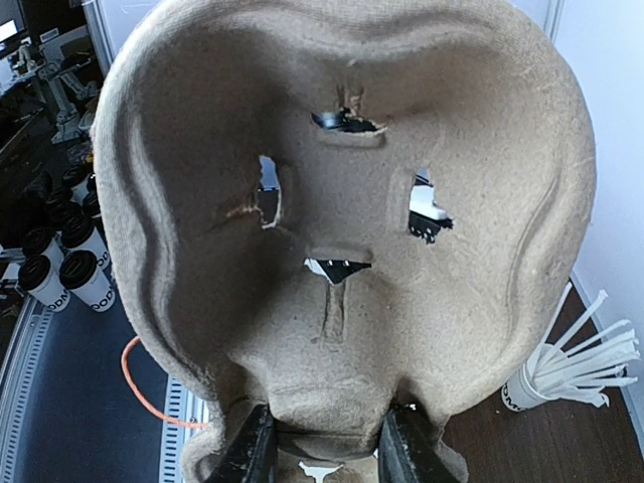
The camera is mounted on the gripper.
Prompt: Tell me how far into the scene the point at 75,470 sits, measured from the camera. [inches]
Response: 14.7

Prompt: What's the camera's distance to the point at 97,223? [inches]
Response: 25.5

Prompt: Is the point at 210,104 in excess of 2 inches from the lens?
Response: Yes

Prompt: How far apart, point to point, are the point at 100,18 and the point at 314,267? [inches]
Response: 30.6

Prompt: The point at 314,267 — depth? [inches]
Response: 4.2

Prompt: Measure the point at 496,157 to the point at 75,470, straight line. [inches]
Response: 27.0

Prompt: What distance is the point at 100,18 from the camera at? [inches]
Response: 19.8

